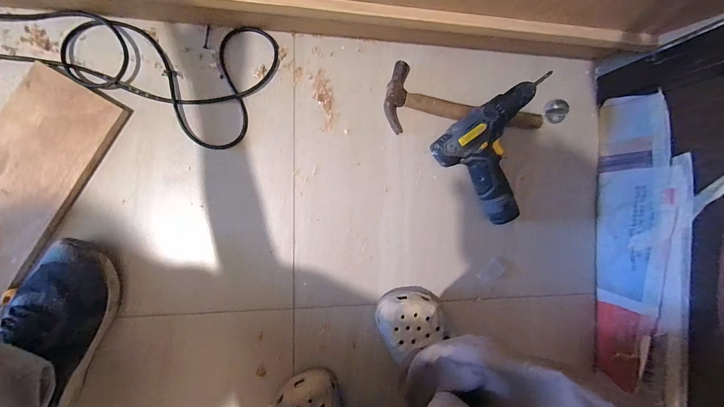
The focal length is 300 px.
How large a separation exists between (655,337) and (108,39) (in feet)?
3.163

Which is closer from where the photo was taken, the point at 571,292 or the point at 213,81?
the point at 213,81

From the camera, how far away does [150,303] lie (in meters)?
0.477

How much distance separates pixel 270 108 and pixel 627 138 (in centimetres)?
61.9

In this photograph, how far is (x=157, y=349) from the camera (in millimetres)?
487

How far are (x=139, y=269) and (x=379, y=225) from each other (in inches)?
15.12

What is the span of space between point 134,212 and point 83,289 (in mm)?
121

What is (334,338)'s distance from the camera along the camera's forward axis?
0.531 meters

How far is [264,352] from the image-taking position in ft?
1.650

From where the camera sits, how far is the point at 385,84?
52.1 centimetres

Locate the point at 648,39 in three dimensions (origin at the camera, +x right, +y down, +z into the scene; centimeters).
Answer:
(43.8, -25.1, 46.6)

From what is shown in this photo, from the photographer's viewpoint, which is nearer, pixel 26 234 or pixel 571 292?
pixel 26 234

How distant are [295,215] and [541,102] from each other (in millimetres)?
502

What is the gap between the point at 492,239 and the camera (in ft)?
1.850

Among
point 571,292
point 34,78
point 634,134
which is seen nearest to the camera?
point 34,78

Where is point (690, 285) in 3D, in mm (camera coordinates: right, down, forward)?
(491, 123, 455)

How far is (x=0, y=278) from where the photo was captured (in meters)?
0.428

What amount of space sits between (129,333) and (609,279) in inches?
32.77

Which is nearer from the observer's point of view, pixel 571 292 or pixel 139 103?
pixel 139 103

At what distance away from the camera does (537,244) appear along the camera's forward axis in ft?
1.916

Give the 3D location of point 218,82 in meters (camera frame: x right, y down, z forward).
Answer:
(-0.228, -0.193, 0.484)

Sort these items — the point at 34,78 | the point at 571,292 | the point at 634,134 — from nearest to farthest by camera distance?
the point at 34,78 → the point at 634,134 → the point at 571,292

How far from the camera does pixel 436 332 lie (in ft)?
1.668
